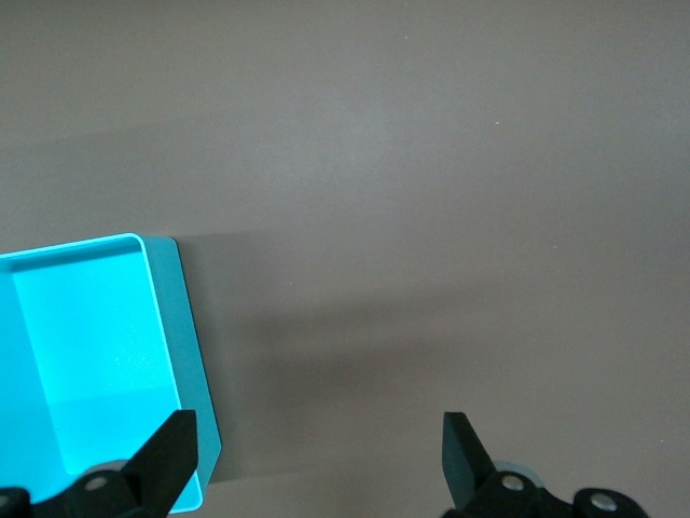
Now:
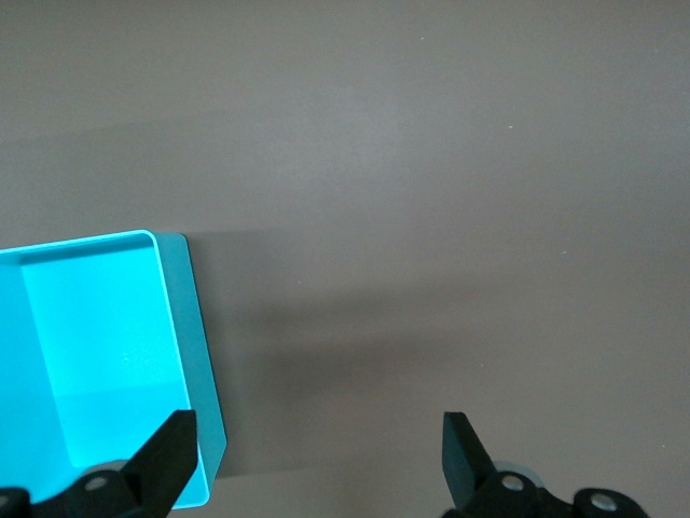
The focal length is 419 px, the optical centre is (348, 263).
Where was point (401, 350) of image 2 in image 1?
[395, 350]
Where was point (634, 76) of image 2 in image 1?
[622, 69]
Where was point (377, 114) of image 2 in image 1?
[365, 114]
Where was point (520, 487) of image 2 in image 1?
on the gripper
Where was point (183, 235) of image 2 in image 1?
[173, 239]
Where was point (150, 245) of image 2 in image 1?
[139, 249]
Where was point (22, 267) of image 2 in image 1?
[13, 273]
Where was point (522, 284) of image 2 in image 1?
[515, 281]
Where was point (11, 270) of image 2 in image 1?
[4, 276]
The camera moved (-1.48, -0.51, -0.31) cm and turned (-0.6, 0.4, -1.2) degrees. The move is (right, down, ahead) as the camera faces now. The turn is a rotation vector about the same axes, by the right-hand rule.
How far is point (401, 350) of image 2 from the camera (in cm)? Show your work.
Same point in image 1: (395, 350)
Lens distortion: small
With the camera's turn undone = (395, 350) rotated by (0.6, -0.4, 1.2) degrees = (390, 346)
Parallax in x = 390 - 401 = -11 px
Pixels from centre = 390 - 348 = 42 px
Depth = (focal length * move right - pixels from centre * move ahead) / parallax = (419 * (-1.48) - 42 * (-0.31)) / (-11) = (-620.12 - (-13.02)) / (-11) = -607.1 / (-11) = 55.2 cm
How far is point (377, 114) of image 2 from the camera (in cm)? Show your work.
Same point in image 1: (365, 114)
Lens distortion: small
With the camera's turn undone = (365, 114) rotated by (0.6, -0.4, 1.2) degrees = (365, 109)
Parallax in x = 365 - 377 = -12 px
Pixels from centre = 365 - 348 = 17 px
Depth = (focal length * move right - pixels from centre * move ahead) / parallax = (419 * (-1.48) - 17 * (-0.31)) / (-12) = (-620.12 - (-5.27)) / (-12) = -614.85 / (-12) = 51.2 cm
